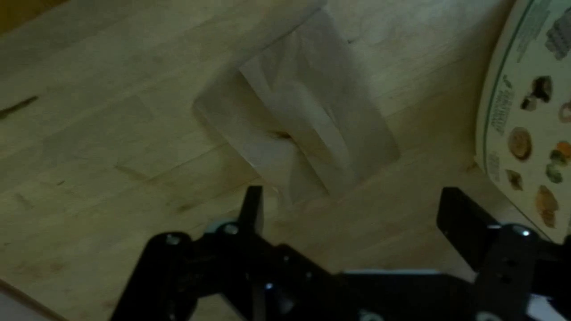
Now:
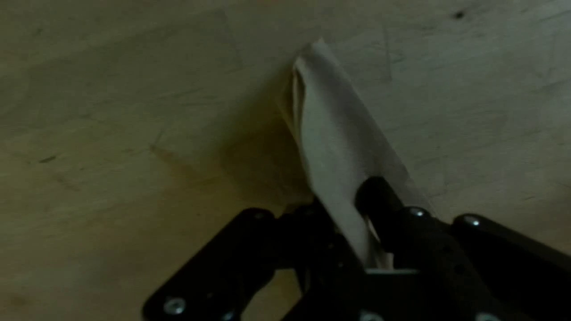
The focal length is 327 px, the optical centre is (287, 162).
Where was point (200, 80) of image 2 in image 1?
[133, 128]
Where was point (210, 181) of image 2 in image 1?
[153, 178]
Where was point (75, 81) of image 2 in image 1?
[68, 141]
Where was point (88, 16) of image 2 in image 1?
[69, 110]
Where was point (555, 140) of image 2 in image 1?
[341, 124]
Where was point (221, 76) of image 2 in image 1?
[144, 125]
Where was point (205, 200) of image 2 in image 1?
[153, 190]
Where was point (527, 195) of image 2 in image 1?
[339, 155]
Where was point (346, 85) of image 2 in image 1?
[211, 118]
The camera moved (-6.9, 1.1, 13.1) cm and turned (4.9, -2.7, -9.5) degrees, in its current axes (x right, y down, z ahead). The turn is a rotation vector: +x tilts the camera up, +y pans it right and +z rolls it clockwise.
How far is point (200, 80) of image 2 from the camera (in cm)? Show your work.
Same point in image 1: (133, 128)
Lens distortion: small
With the camera's turn undone = (133, 128) rotated by (-4.9, 2.7, 9.5) degrees = (158, 133)
Shift in y = 133 - 80 = 53 px
Pixels from centre = 133 - 162 = -29 px
Depth = (focal length · move down - pixels from centre · move ahead) / shift = (327 · 1.1 - (-29) · 13.1) / 53 = (359.7 - (-379.9)) / 53 = 739.6 / 53 = 14.0 cm
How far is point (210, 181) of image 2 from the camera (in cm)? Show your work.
Same point in image 1: (153, 178)
Lens distortion: small
With the camera's turn undone = (153, 178) rotated by (-4.9, 2.7, 9.5) degrees = (167, 185)
Shift in x = 167 - 210 = -43 px
Pixels from centre = 167 - 287 = -120 px
Depth = (focal length · move right - pixels from centre · move ahead) / shift = (327 · (-6.9) - (-120) · 13.1) / (-43) = (-2256.3 - (-1572)) / (-43) = -684.3 / (-43) = 15.9 cm
